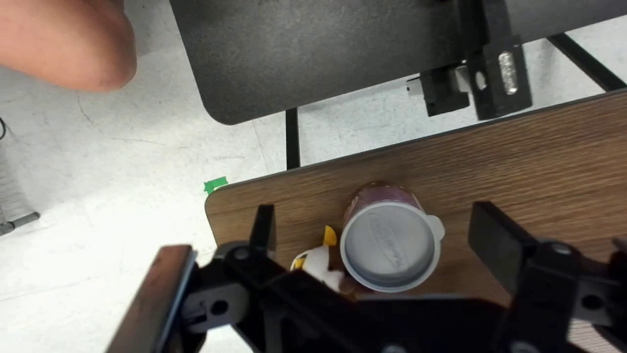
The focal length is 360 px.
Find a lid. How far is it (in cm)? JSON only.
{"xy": [388, 243], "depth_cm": 23.7}
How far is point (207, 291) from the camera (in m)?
0.11
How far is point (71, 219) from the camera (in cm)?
116.8
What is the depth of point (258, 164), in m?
1.06
